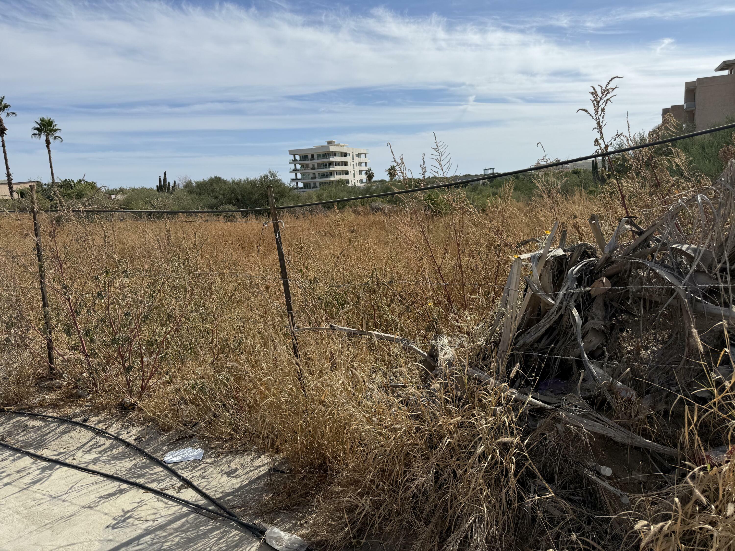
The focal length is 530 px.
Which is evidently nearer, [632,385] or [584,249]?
[632,385]

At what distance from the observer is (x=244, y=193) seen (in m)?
26.0

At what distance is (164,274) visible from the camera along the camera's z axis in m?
4.66

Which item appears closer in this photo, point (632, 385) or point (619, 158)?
point (632, 385)

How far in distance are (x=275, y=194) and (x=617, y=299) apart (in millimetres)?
22522

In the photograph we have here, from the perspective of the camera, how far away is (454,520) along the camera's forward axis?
7.66 ft

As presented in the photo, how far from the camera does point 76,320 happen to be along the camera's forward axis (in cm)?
476

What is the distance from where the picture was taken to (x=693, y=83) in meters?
30.2

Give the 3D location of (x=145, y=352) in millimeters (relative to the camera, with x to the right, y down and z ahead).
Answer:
(-1986, 688, 4699)

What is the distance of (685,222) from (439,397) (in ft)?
6.59

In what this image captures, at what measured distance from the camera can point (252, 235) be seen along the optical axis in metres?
10.0

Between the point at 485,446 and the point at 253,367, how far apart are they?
2.26 metres

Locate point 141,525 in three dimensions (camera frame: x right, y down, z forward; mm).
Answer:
(-1249, 1381, 2910)

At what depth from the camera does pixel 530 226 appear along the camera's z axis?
5.32 meters

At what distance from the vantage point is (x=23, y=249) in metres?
7.09

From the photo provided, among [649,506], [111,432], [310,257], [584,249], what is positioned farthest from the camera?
[310,257]

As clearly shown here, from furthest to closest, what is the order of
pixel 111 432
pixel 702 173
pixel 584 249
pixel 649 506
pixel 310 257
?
pixel 702 173, pixel 310 257, pixel 111 432, pixel 584 249, pixel 649 506

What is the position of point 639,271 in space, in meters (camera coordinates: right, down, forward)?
(1.38, -0.02, 2.67)

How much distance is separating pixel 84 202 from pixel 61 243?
11.2ft

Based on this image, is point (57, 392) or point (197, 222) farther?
point (197, 222)

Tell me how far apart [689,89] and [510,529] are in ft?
117

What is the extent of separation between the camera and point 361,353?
3.75 metres

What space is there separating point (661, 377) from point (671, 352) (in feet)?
0.43
